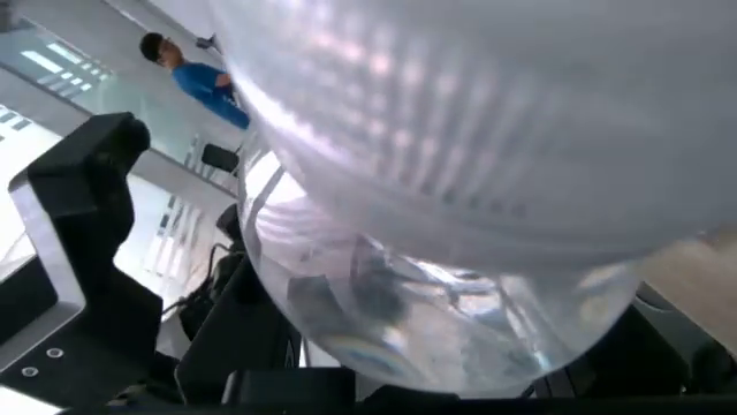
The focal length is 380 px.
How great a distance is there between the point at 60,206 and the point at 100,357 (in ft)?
0.395

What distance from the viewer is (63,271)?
0.210 metres

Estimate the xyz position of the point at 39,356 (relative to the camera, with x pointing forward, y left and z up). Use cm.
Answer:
(23.7, 20.8, -9.6)

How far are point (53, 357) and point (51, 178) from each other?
13.7 cm

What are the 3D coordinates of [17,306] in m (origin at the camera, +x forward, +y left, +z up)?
(0.229, 0.215, -0.062)

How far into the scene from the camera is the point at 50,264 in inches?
8.14

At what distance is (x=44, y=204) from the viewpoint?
0.599ft

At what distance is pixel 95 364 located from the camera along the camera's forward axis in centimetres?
24.9

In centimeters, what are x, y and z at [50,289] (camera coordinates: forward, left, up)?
(22.7, 19.4, -5.1)

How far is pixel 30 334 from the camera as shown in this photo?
9.09 inches

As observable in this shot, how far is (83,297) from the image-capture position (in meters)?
0.222

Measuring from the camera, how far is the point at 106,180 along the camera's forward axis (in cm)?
19.6

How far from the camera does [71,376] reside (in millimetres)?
248

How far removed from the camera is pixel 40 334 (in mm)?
229
